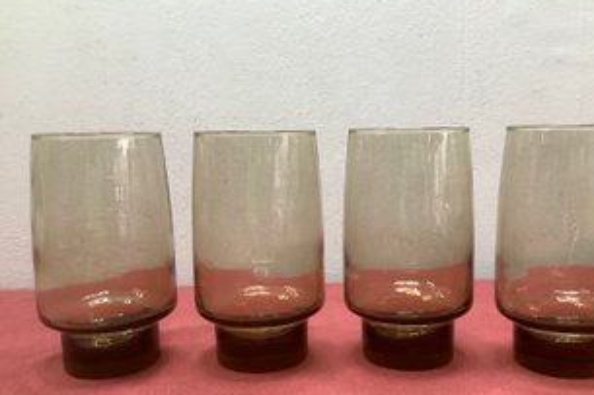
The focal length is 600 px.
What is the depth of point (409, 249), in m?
0.287
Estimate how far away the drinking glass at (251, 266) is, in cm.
32.2
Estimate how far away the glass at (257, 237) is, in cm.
32.2
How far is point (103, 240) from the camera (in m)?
0.283
